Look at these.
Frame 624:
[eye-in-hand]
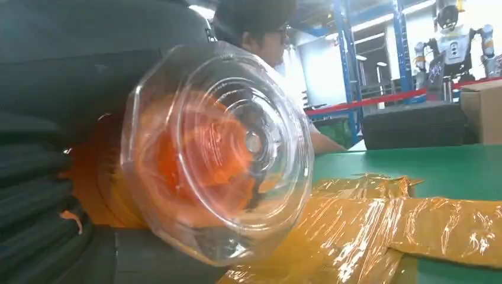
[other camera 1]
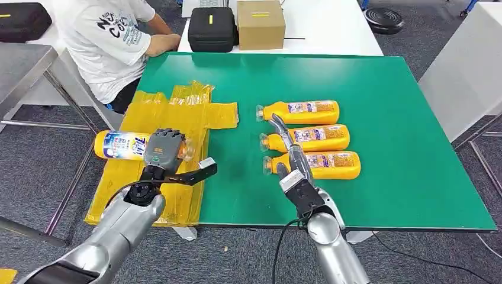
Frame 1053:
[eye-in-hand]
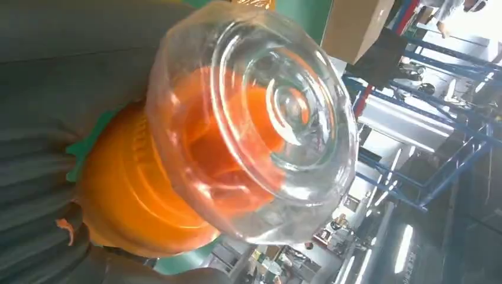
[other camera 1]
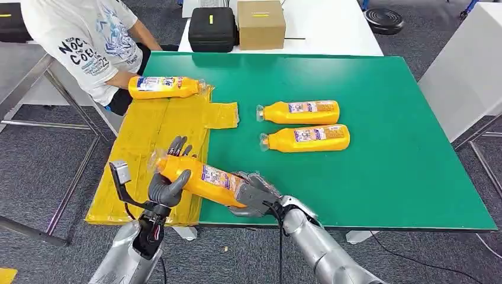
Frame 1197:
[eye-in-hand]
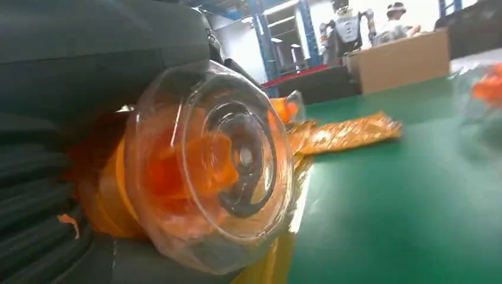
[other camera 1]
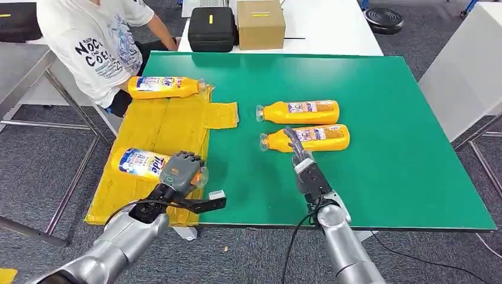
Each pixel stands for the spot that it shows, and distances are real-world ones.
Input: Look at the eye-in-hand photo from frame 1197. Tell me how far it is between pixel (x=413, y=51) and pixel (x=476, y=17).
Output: 1084 millimeters.
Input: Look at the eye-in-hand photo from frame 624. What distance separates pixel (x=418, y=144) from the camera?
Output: 599 millimeters.
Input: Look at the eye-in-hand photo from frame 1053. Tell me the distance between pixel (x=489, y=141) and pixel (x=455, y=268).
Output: 1198 millimeters.
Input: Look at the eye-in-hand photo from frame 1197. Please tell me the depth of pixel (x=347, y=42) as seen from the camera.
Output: 2830 millimeters.
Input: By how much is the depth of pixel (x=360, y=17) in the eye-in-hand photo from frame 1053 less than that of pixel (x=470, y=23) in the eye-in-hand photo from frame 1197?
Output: 614 millimeters.
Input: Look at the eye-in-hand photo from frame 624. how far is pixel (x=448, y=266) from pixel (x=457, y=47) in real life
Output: 2954 millimeters.
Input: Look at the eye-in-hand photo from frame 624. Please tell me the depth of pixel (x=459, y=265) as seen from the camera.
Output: 196 millimeters.
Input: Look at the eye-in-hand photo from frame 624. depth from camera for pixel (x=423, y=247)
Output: 217 millimeters.
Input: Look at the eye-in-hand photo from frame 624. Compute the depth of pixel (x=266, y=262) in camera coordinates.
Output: 223 millimeters.
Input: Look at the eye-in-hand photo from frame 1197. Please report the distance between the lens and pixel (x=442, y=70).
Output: 635 millimeters.
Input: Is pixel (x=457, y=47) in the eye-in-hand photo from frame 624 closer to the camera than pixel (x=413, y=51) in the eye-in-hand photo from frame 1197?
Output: No.
